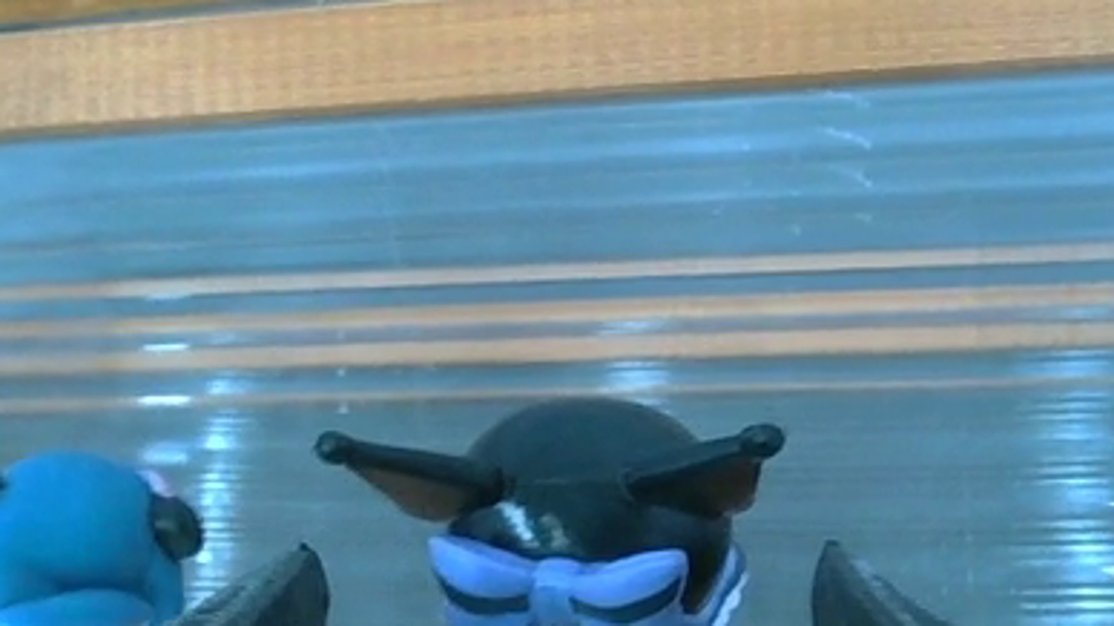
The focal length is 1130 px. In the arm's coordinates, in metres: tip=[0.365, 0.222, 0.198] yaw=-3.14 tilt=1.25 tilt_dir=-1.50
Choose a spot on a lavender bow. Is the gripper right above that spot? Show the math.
Lavender bow: at (503, 598)
Spot straight below the gripper: (568, 575)
Gap right in the image ≈ -0.002 m
Gap up in the image ≈ -0.008 m
Image right, in the arm's axes = (cos(yaw), sin(yaw)) = (cos(-3.14), sin(-3.14)) = (-1.000, -0.002)
Image up, in the arm's axes = (-sin(yaw), cos(yaw)) = (0.002, -1.000)
Move = gap right × image right + gap up × image up = -0.002 × (-1.000, -0.002) + (-0.008) × (0.002, -1.000) = (0.002, 0.008) m
Goal = tip + move = (0.365, 0.222) + (0.002, 0.008) = (0.367, 0.230) m
Length of the move = √(0.002² + 0.008²) = 0.008 m
Lined up (within 0.02 m)? 0.008 < 0.02, so yes
